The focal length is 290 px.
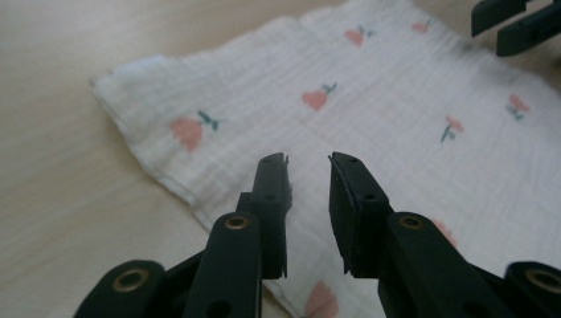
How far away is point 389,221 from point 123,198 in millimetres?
109

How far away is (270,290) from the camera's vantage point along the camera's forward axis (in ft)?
0.39

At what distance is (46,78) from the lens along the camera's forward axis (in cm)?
14.5

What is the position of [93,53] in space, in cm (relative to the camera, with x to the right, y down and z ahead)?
(-10.5, -5.9, 16.0)

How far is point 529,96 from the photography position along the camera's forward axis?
0.24m

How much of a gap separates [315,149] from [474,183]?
103 mm

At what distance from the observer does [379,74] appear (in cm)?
21.0

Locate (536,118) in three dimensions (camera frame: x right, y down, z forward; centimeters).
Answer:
(20.3, -3.2, 22.6)

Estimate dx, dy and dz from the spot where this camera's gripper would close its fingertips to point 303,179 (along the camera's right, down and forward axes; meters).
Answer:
(0.002, 0.003, 0.035)

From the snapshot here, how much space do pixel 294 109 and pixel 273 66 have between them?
0.119 ft

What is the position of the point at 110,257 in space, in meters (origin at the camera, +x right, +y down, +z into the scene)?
(-0.066, 0.038, 0.111)

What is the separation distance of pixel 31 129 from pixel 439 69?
27.0 cm

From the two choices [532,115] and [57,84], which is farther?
[532,115]

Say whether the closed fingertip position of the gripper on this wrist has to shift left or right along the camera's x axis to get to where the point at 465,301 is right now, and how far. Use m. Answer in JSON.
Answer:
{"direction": "right", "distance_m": 0.021}

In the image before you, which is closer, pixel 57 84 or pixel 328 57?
pixel 57 84

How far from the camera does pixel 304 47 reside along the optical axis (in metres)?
0.21

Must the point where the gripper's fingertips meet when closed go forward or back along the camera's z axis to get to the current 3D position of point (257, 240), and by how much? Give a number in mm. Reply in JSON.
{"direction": "back", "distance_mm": 49}

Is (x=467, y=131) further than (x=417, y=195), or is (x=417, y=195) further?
(x=467, y=131)

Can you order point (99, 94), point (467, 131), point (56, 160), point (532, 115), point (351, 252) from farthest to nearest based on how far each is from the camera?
point (532, 115) → point (467, 131) → point (99, 94) → point (56, 160) → point (351, 252)

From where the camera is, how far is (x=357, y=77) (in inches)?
7.96

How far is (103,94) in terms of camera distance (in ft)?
0.48

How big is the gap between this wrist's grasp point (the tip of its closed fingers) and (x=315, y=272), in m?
0.04

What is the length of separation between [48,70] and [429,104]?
0.770 ft

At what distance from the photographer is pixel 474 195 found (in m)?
0.17

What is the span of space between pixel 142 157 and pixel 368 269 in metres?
0.11

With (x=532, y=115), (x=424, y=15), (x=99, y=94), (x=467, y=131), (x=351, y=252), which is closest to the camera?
(x=351, y=252)

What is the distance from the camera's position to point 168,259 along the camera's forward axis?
0.379ft
